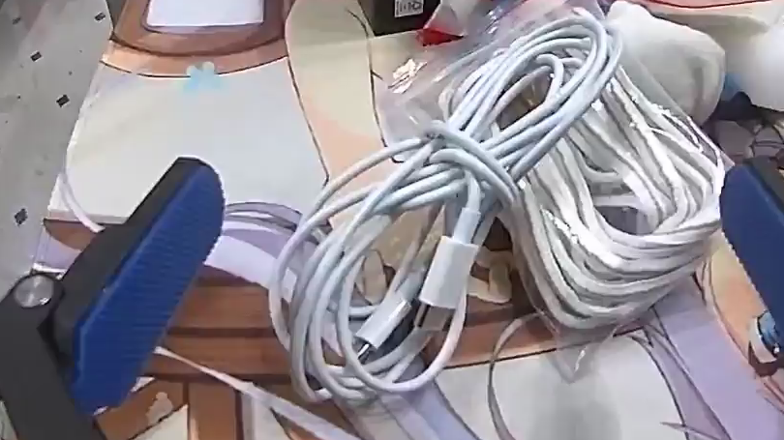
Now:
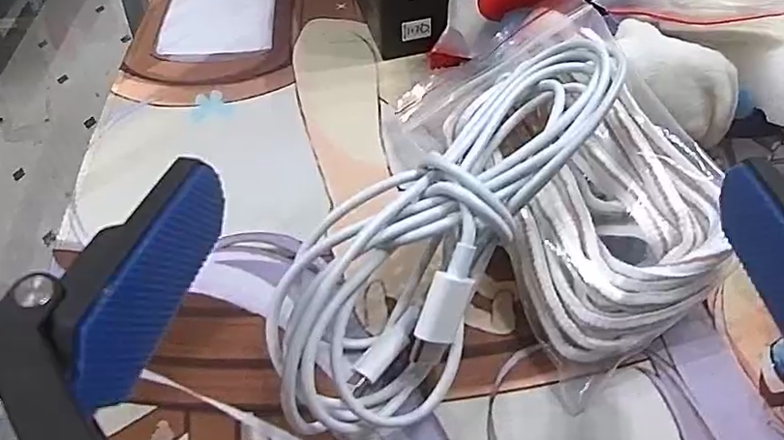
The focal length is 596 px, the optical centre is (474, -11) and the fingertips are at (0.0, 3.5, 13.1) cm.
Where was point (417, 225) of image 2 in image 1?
[421, 191]
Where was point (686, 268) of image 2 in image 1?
[681, 236]
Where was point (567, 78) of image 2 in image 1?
[563, 54]
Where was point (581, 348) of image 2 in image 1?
[579, 315]
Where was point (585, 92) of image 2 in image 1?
[582, 67]
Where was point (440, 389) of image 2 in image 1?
[443, 355]
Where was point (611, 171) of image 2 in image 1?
[606, 144]
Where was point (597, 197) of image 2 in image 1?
[593, 169]
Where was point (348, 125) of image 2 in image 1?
[342, 98]
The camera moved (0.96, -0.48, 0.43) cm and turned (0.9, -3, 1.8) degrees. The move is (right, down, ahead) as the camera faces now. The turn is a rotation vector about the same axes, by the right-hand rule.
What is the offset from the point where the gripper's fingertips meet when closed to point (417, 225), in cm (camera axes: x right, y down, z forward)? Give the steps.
Same point in image 1: (421, 191)
Lens distortion: small
Corrected for the turn = (421, 191) rotated by (-0.9, 3, -1.8) degrees = (459, 202)
Parallax in x = 459 - 417 = 42 px
Pixels from centre = 459 - 474 = -15 px
Depth = (focal length * move right - pixels from centre * move ahead) / parallax = (596 * 0.96 - (-15) * 0.43) / 42 = (572.16 - (-6.45)) / 42 = 578.61 / 42 = 13.8 cm
Right of the camera ≈ -1.4 cm
Down from the camera ≈ 5.8 cm
Offset = (right, down, depth) - fingertips = (-1.4, 5.8, 13.8) - (0.0, 3.5, 13.1) = (-1.4, 2.3, 0.7) cm
If I closed now, would that point be between the fingertips? no
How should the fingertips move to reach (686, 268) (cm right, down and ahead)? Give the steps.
Same point in image 1: (681, 236)
Lens distortion: noticeable, but triangulation still works here
Corrected for the turn = (681, 236) rotated by (-0.9, 3, -1.8) degrees = (726, 245)
Parallax in x = 726 - 686 = 40 px
Pixels from centre = 726 - 474 = 252 px
Depth = (focal length * move right - pixels from centre * move ahead) / parallax = (596 * 0.96 - 252 * 0.43) / 40 = (572.16 - 108.36) / 40 = 463.8 / 40 = 11.6 cm
Right of the camera ≈ 4.7 cm
Down from the camera ≈ 6.2 cm
Offset = (right, down, depth) - fingertips = (4.7, 6.2, 11.6) - (0.0, 3.5, 13.1) = (4.7, 2.7, -1.5) cm
If I closed now, would that point be between the fingertips? no
